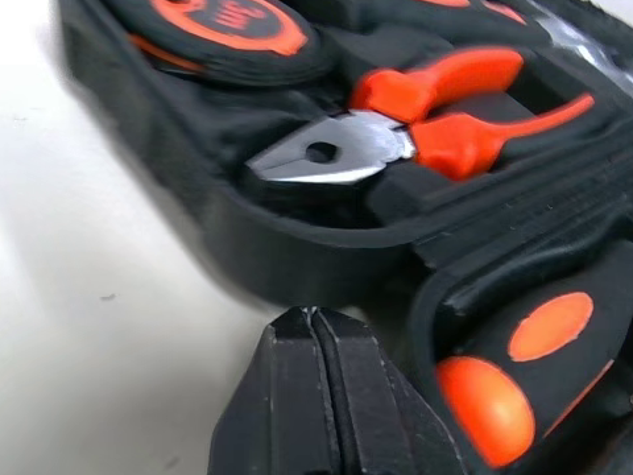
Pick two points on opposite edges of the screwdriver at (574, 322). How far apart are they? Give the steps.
Actual size ≈ 2.1 cm
Edge pixels: (542, 287), (611, 363)
Apparent size = √((611 - 542)² + (363 - 287)²) = 103 px
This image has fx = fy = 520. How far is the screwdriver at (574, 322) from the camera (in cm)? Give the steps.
Depth = focal length × actual size / apparent size = 520 × 2.1 / 103 = 10.6 cm
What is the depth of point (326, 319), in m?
0.089
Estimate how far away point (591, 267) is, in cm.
12.2
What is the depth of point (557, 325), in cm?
10.6
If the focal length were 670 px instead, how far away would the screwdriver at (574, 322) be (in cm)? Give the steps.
Depth = focal length × actual size / apparent size = 670 × 2.1 / 103 = 13.7 cm
